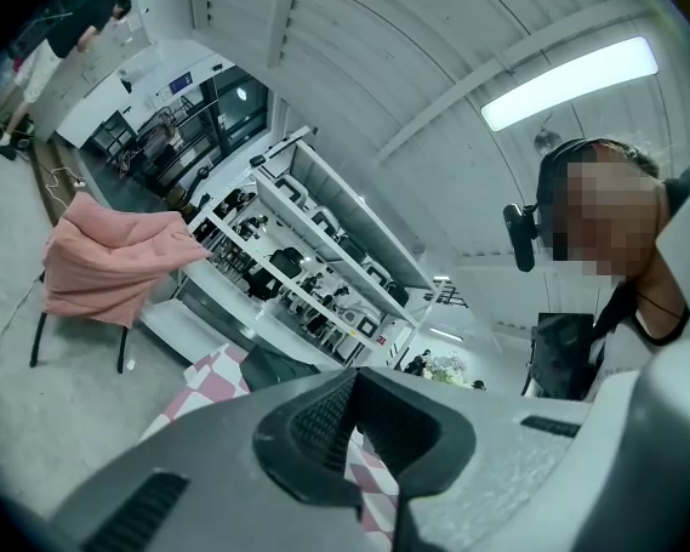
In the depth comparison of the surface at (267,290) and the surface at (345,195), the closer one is the surface at (345,195).
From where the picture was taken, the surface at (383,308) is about 2.08 metres away.
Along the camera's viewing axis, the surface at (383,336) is 1.84 metres out.
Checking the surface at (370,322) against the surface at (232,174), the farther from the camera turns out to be the surface at (232,174).
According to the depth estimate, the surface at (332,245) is 1.36 metres from the camera.
